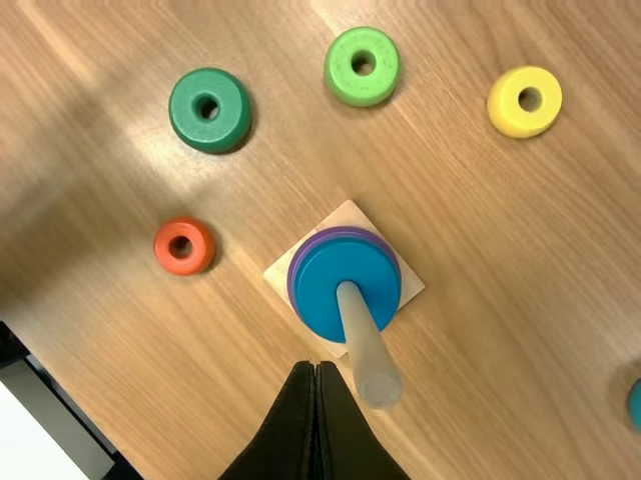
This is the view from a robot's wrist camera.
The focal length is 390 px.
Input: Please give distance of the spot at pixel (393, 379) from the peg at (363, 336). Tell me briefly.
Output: Estimated: 0.033 m.
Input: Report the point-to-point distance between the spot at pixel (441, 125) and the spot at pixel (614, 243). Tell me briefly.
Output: Roughly 0.160 m in a straight line.
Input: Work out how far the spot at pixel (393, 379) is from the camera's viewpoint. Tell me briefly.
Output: 0.118 m from the camera.
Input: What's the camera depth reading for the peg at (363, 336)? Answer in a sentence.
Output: The camera is 0.150 m from the peg at (363, 336).
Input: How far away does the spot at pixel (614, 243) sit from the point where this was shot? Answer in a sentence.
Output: That's 0.292 m.
